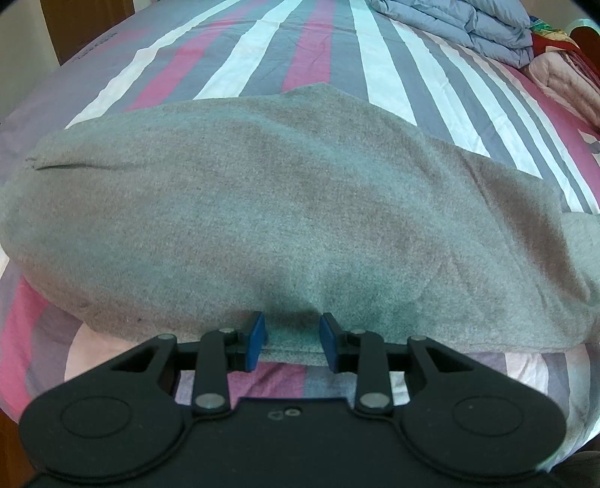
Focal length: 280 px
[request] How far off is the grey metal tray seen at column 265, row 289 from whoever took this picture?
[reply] I don't see the grey metal tray anywhere in the frame.
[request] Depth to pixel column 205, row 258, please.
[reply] 0.154 m
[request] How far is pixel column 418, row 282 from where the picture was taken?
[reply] 0.156 m
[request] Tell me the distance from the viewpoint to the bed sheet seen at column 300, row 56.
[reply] 0.340 m
